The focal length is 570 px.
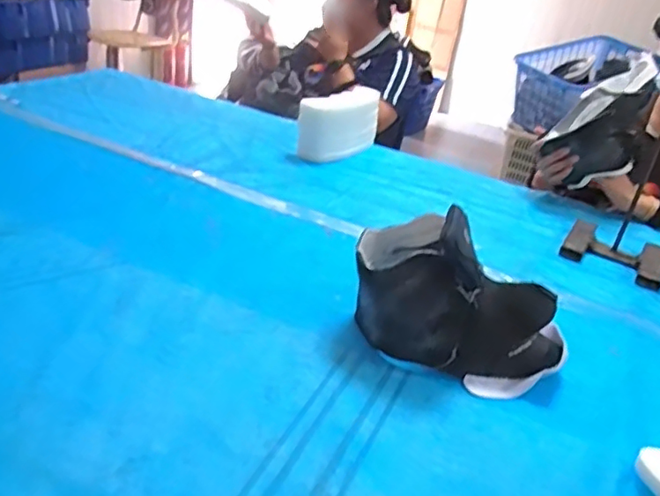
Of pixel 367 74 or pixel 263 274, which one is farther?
pixel 367 74

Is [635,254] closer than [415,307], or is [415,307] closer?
[415,307]

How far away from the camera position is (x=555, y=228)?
1.10 meters

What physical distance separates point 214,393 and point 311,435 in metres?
0.11

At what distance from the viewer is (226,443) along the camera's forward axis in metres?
0.55

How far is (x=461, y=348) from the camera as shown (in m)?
0.66

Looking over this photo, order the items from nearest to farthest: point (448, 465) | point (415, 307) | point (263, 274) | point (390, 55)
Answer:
point (448, 465)
point (415, 307)
point (263, 274)
point (390, 55)

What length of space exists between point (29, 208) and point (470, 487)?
763mm

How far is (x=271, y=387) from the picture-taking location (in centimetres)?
61.8

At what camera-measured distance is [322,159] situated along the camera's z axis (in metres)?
1.26

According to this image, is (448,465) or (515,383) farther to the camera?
(515,383)

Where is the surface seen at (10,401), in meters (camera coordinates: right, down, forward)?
(-0.313, 0.150, 0.558)

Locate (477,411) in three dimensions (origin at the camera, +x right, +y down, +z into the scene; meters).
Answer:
(0.163, 0.182, 0.632)

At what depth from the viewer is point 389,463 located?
21.69 inches

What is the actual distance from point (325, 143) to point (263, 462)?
32.78 inches

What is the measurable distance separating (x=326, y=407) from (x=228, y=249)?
34.2cm

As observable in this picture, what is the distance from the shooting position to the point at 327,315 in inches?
29.36

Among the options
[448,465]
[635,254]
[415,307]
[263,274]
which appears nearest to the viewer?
[448,465]

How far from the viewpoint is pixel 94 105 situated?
1.48 meters

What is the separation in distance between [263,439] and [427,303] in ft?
0.76

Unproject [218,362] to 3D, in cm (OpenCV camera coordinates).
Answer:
(-12.6, 12.9, 64.4)

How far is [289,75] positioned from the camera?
1.84 m

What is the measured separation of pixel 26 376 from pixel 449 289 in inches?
18.06
